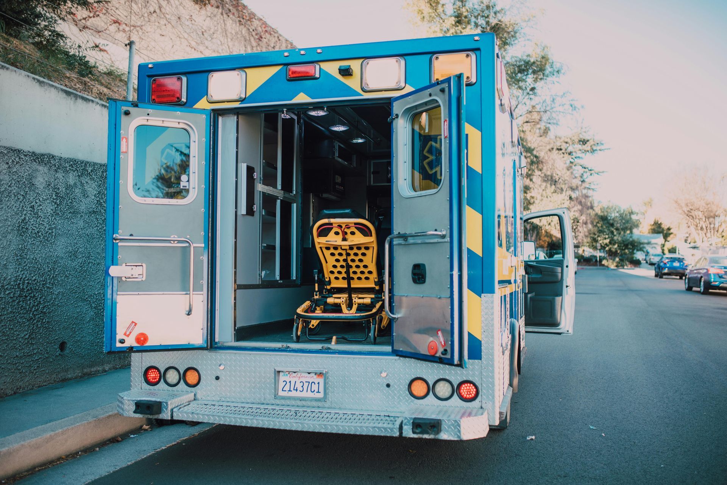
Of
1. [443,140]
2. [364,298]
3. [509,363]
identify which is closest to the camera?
[443,140]

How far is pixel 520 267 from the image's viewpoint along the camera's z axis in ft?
19.1

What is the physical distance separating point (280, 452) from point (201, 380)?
90cm

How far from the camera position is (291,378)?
4043 millimetres

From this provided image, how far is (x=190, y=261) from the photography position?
417 centimetres

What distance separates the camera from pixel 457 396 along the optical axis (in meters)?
3.68

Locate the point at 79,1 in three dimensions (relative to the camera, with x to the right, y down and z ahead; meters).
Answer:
(-5.00, -4.24, 10.10)

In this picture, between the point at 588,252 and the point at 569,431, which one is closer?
the point at 569,431

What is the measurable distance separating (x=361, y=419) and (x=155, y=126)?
255cm

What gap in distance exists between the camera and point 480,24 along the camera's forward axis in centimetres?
1917

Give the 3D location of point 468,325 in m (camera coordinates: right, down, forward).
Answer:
(0.67, 0.53, 3.65)

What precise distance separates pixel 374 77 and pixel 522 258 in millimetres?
3216

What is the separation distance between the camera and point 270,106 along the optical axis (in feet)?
13.8

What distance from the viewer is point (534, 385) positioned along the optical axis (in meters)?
6.96

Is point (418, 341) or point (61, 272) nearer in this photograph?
point (418, 341)

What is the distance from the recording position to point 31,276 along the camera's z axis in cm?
575

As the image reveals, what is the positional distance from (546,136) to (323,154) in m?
17.8

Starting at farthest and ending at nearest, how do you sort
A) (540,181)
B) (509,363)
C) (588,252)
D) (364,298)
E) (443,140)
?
(588,252) → (540,181) → (364,298) → (509,363) → (443,140)

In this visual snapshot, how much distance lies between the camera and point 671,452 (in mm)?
4559

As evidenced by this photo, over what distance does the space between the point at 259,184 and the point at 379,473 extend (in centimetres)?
260

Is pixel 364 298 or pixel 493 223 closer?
pixel 493 223

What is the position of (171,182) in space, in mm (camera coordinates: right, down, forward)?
(-1429, -450, 4273)

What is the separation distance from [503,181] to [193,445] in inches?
128
